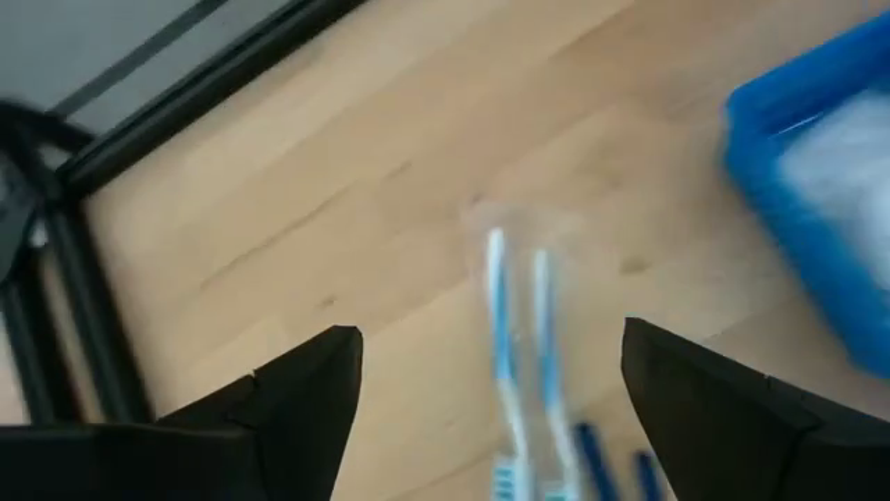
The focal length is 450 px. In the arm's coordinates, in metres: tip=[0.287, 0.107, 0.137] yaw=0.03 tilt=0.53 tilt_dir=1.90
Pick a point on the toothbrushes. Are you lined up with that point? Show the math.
Toothbrushes: at (504, 340)
Where the gripper would land: (514, 329)
Gap right in the picture ≈ -0.005 m
Gap up in the picture ≈ -0.006 m
Picture right, in the arm's axes = (cos(yaw), sin(yaw)) = (cos(0.03), sin(0.03)) = (1.000, 0.030)
Picture up, in the arm's axes = (-sin(yaw), cos(yaw)) = (-0.030, 1.000)
Move = gap right · picture right + gap up · picture up = -0.005 · (1.000, 0.030) + (-0.006) · (-0.030, 1.000) = (-0.005, -0.006) m
Goal = tip + move = (0.287, 0.107) + (-0.005, -0.006) = (0.282, 0.101) m
Distance to move = √((-0.005)² + (-0.006)²) = 0.008 m
Lined up (within 0.02 m)? 0.008 < 0.02, so yes
